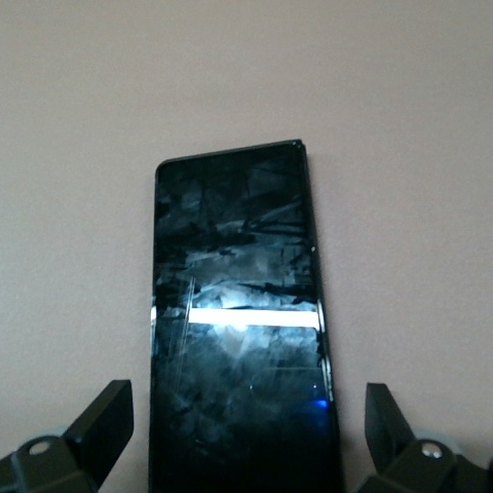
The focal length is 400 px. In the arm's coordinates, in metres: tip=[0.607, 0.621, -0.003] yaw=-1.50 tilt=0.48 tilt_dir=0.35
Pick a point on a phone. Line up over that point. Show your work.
Phone: at (245, 421)
Spot straight below the gripper: (252, 392)
Gap right in the image ≈ 0.000 m
Gap up in the image ≈ -0.010 m
Image right, in the arm's axes = (cos(yaw), sin(yaw)) = (cos(-1.50), sin(-1.50)) = (0.071, -0.997)
Image up, in the arm's axes = (-sin(yaw), cos(yaw)) = (0.997, 0.071)
Move = gap right × image right + gap up × image up = 0.000 × (0.071, -0.997) + (-0.010) × (0.997, 0.071) = (-0.010, -0.001) m
Target = tip + move = (0.607, 0.621) + (-0.010, -0.001) = (0.597, 0.620) m
Length of the move = √((-0.010)² + (-0.001)²) = 0.010 m
Lined up before the move (within 0.02 m)? 0.010 < 0.02, so yes
